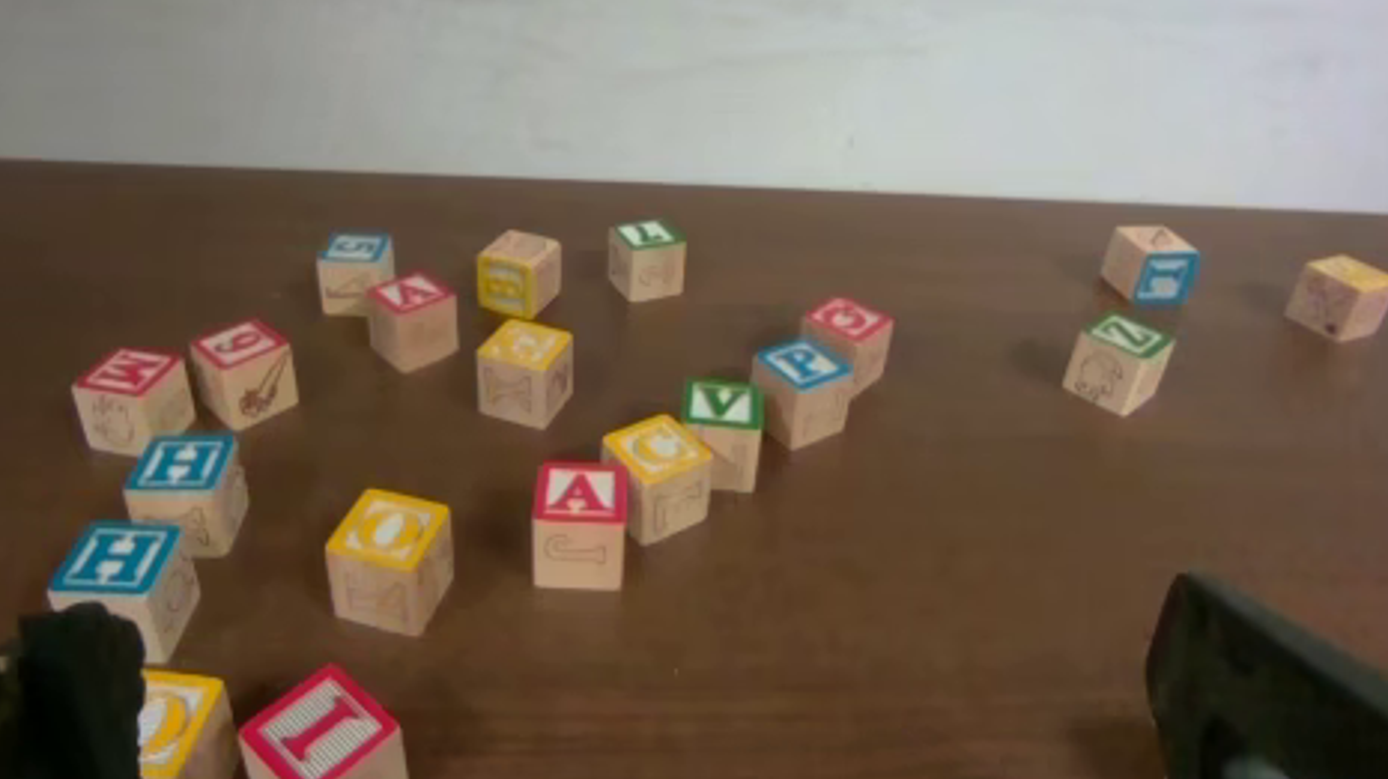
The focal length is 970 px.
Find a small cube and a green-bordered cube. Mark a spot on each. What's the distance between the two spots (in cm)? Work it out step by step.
Small cube: pixel (132, 401), depth ~ 36.0 cm
Green-bordered cube: pixel (646, 240), depth ~ 48.6 cm
Gap across the image ~ 20.7 cm
Depth gap = 48.6 - 36.0 = 12.6 cm
Distance = sqrt(gap across the image**2 + depth gap**2) = sqrt(20.7**2 + 12.6**2) = 24.2 cm
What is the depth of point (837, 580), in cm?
33.3
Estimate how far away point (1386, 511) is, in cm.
37.2
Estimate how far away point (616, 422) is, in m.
0.406
